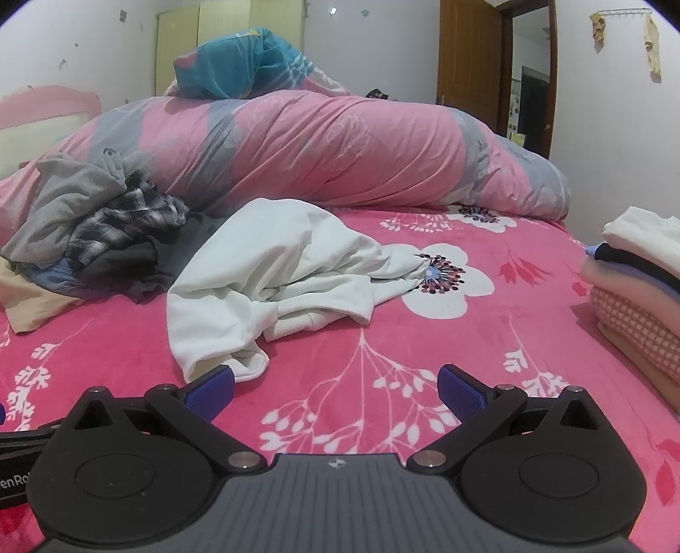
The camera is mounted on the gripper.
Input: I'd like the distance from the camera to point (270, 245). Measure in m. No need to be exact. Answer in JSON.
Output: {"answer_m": 0.34}
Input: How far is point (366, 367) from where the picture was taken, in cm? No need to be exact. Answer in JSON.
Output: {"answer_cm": 31}
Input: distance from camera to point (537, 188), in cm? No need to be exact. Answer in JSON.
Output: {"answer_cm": 79}
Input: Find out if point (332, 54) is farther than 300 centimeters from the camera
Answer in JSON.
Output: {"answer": false}
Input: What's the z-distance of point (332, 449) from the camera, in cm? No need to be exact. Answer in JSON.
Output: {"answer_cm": 22}
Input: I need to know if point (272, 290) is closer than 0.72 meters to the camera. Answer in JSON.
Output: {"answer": true}
